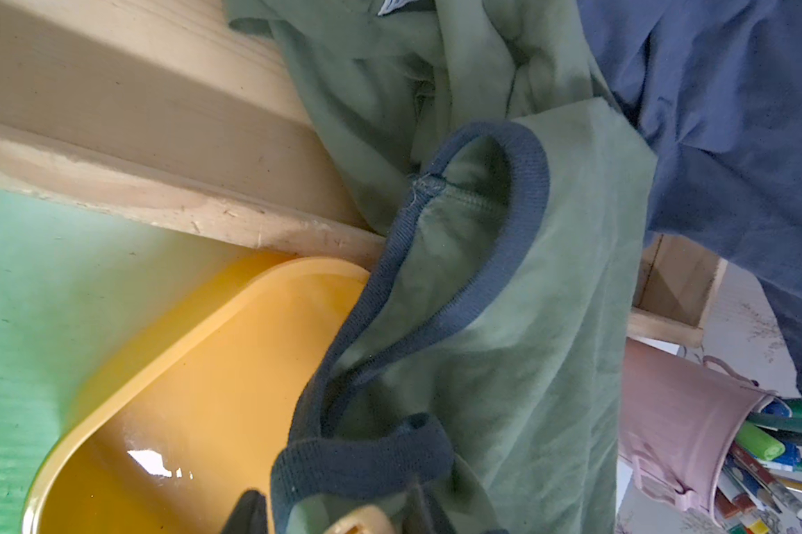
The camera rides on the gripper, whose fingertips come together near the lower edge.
depth to the yellow tray at (181, 414)	24 centimetres.
the yellow tray at (181, 414) lateral displacement relative to the gripper	Left by 8 centimetres.
